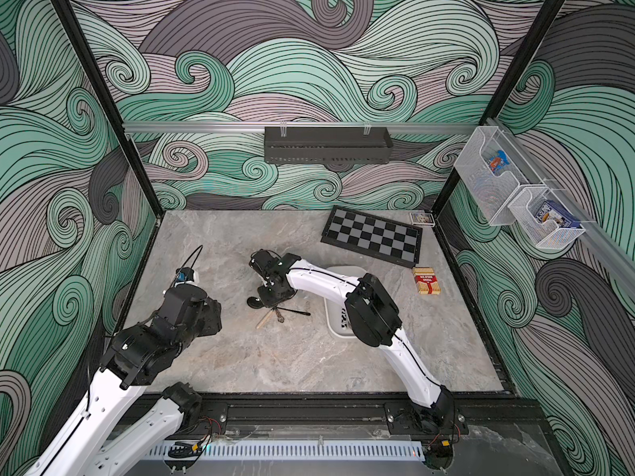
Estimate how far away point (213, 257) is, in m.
1.09
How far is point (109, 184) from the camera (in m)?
0.94
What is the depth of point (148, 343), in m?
0.45
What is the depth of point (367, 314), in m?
0.57
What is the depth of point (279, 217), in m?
1.23
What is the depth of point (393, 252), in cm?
104.7
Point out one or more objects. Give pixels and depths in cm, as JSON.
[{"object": "black grey chessboard box", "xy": [355, 230], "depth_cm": 112.0}]
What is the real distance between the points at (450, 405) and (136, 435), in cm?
67.2
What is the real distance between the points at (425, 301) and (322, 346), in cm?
38.9
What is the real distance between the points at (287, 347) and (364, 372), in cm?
22.8
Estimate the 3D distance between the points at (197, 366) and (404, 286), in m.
0.72
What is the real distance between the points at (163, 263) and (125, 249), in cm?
13.8
